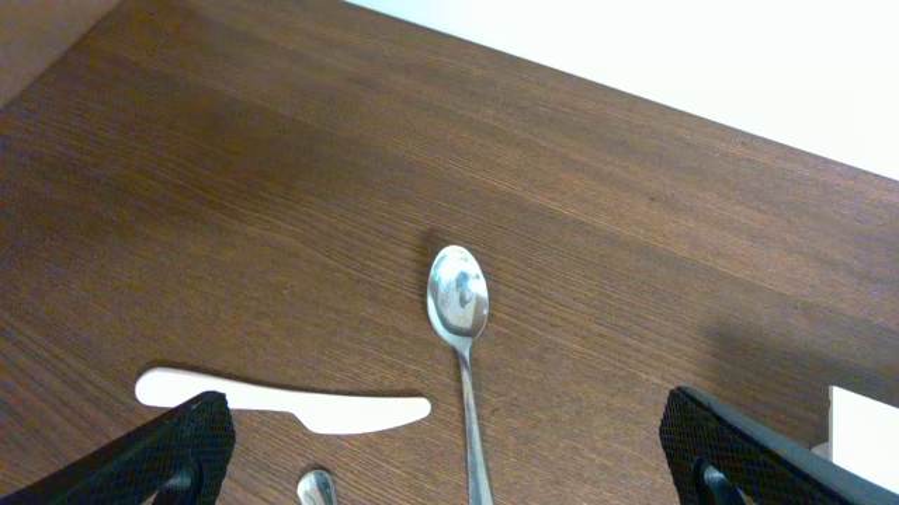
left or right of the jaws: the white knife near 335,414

That's left.

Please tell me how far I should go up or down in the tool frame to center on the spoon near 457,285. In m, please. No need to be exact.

The up/down offset of the spoon near 457,285 from the tool axis, in the gripper frame, is 0.08 m down.

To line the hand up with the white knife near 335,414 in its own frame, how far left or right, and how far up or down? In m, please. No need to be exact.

The gripper should go 0.07 m to the left and 0.14 m down.

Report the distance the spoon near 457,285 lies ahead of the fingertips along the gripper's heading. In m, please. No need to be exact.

Something like 0.19 m.

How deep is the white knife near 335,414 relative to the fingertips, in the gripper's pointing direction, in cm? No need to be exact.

I'd say 13 cm.

